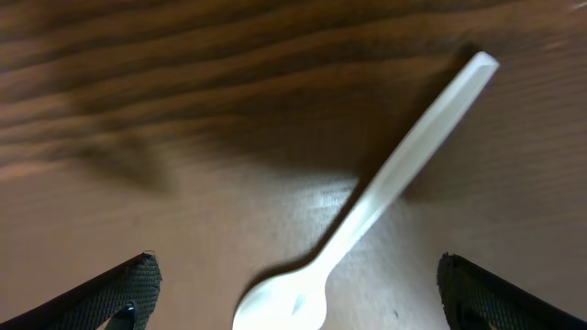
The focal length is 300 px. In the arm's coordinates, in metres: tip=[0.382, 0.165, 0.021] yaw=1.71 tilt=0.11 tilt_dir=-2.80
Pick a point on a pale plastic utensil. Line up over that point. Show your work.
Pale plastic utensil: at (282, 305)
Going straight down, the gripper lands at: (295, 219)
Offset right in the picture ≈ -0.006 m
Offset up in the picture ≈ -0.046 m
Picture right, in the arm's axes = (cos(yaw), sin(yaw)) = (cos(1.71), sin(1.71)) = (-0.139, 0.990)
Picture up, in the arm's axes = (-sin(yaw), cos(yaw)) = (-0.990, -0.139)
Move = offset right × picture right + offset up × picture up = -0.006 × (-0.139, 0.990) + (-0.046) × (-0.990, -0.139) = (0.046, 0.000) m
Goal = tip + move = (0.382, 0.165) + (0.046, 0.000) = (0.428, 0.165) m
Distance to move = √(0.046² + 0.000²) = 0.046 m
Lined up before moving (within 0.02 m)? 0.046 ≥ 0.02, so no
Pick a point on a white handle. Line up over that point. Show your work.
White handle: at (426, 136)
Going straight down, the gripper lands at: (295, 219)
Offset right in the picture ≈ 0.049 m
Offset up in the picture ≈ 0.038 m
Picture right, in the arm's axes = (cos(yaw), sin(yaw)) = (cos(1.71), sin(1.71)) = (-0.139, 0.990)
Picture up, in the arm's axes = (-sin(yaw), cos(yaw)) = (-0.990, -0.139)
Move = offset right × picture right + offset up × picture up = 0.049 × (-0.139, 0.990) + 0.038 × (-0.990, -0.139) = (-0.044, 0.043) m
Goal = tip + move = (0.382, 0.165) + (-0.044, 0.043) = (0.338, 0.208) m
Distance to move = √((-0.044)² + 0.043²) = 0.062 m
Lined up before moving (within 0.02 m)? 0.062 ≥ 0.02, so no
